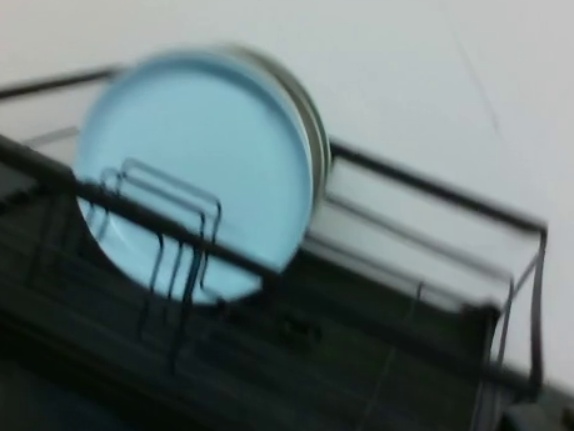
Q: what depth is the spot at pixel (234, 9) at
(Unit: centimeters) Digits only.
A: 71.7
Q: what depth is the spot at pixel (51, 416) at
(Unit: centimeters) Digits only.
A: 45.3
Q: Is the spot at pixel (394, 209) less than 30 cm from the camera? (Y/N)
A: N
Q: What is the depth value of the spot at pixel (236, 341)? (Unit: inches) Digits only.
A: 22.1
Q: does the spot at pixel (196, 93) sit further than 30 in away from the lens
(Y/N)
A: N
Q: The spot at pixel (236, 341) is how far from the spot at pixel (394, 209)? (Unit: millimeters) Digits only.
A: 246
